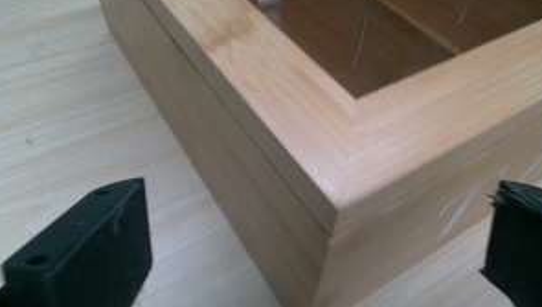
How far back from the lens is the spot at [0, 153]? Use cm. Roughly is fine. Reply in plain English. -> Seen from the camera, the spot at [0, 153] lies at a depth of 20 centimeters.
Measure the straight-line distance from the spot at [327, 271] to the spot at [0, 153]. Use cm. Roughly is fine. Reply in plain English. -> The spot at [327, 271] and the spot at [0, 153] sit about 18 centimeters from each other.
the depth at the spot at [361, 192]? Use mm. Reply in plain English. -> Along the camera's viewing axis, the spot at [361, 192] is 80 millimeters out.
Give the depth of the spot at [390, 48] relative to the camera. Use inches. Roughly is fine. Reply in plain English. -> The range from the camera to the spot at [390, 48] is 7 inches.
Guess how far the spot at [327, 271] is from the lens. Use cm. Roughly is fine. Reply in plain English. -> The distance from the camera to the spot at [327, 271] is 10 centimeters.
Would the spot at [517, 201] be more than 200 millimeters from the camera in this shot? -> no
